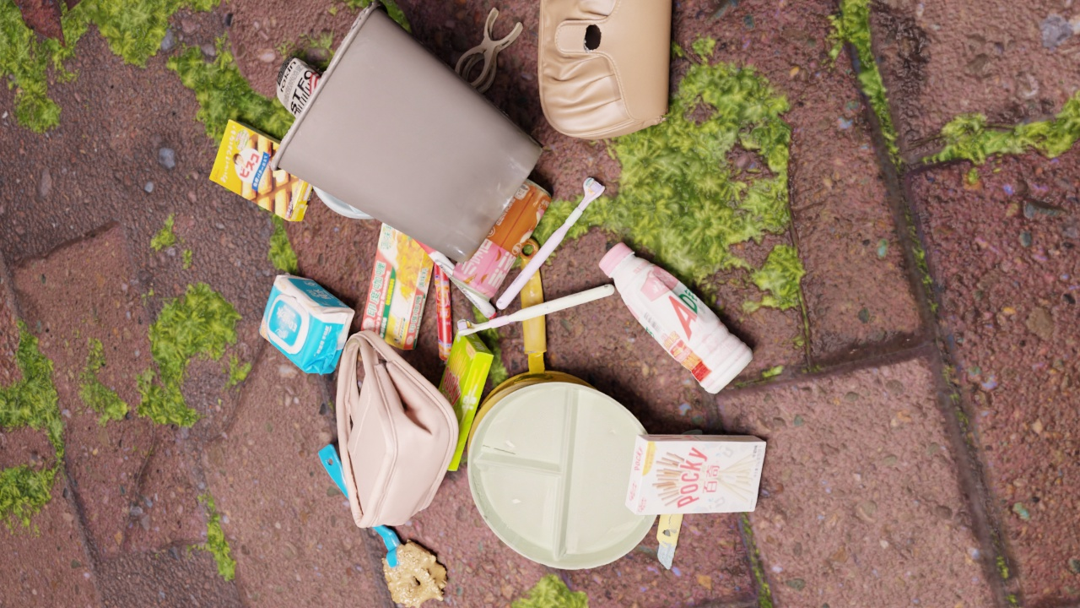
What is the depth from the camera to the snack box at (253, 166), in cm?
103.4
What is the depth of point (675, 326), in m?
0.84
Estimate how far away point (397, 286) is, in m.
0.97
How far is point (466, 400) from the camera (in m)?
0.94
